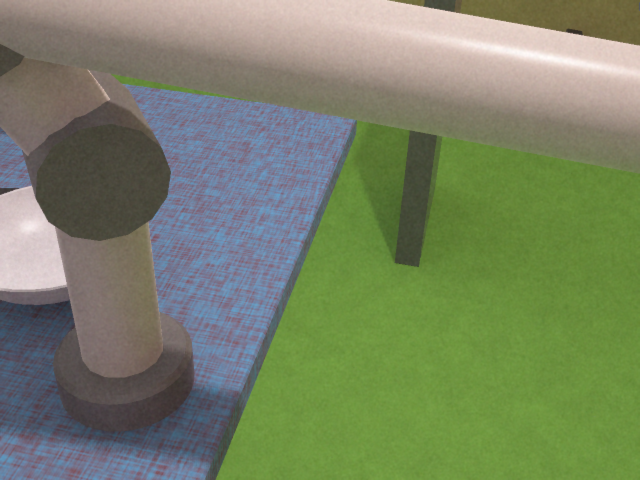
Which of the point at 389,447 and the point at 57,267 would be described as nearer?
the point at 57,267

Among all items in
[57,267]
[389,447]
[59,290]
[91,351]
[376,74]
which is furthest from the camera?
[389,447]

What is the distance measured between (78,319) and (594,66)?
34.7 centimetres

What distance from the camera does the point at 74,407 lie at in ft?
1.709

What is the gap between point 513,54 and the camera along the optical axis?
0.329 metres

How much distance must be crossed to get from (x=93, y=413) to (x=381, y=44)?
324mm

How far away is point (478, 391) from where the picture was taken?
72.27 inches

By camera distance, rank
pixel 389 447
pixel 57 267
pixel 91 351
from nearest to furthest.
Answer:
1. pixel 91 351
2. pixel 57 267
3. pixel 389 447

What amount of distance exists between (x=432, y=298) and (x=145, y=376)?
1.642 m

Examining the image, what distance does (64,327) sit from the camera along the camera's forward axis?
2.000 ft

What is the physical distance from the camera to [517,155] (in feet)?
9.068

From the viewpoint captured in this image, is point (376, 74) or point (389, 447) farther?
point (389, 447)

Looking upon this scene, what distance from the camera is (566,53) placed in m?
0.331

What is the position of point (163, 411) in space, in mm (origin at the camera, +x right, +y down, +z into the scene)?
(-108, 118, 530)

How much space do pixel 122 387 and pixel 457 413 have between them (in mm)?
1375

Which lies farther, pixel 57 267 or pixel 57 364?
pixel 57 267

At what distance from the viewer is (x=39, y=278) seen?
64.8 cm

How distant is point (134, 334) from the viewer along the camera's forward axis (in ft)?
1.655

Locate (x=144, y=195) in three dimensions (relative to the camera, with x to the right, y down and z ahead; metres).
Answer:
(-0.099, -0.025, 0.435)

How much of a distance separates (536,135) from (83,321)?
310 millimetres

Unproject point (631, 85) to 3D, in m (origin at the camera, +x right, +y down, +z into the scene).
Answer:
(0.132, -0.065, 0.326)

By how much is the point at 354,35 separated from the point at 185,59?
0.076 m

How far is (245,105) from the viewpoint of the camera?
934 mm
